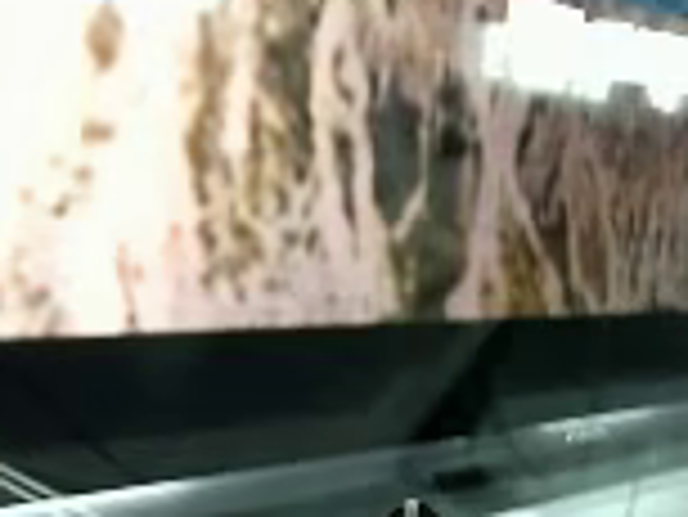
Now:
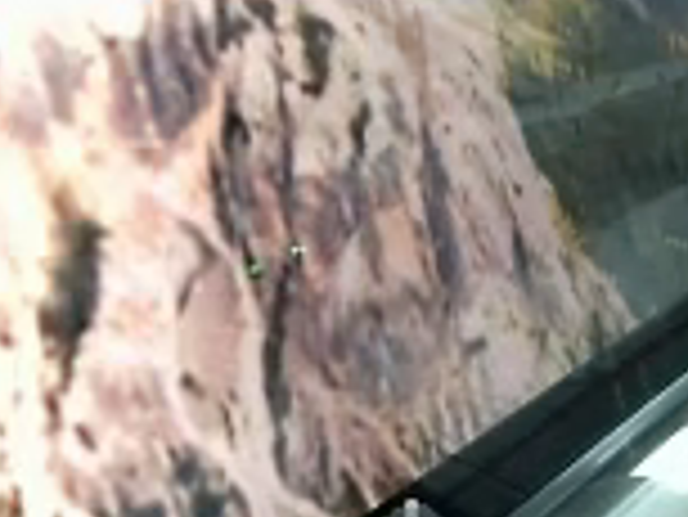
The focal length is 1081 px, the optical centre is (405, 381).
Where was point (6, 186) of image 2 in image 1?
out of view
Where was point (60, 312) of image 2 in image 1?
out of view
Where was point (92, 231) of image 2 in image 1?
out of view
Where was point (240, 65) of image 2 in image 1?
out of view
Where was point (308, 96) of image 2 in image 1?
out of view
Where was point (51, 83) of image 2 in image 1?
out of view
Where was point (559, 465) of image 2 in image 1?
out of view
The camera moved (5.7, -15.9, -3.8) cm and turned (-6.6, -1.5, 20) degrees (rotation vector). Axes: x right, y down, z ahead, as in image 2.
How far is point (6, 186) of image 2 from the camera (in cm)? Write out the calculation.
Match in image 1: out of view, so can't triangulate
Estimated depth ≈ 31.0 cm
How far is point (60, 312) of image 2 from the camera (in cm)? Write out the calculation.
Match in image 1: out of view, so can't triangulate
Estimated depth ≈ 32.4 cm
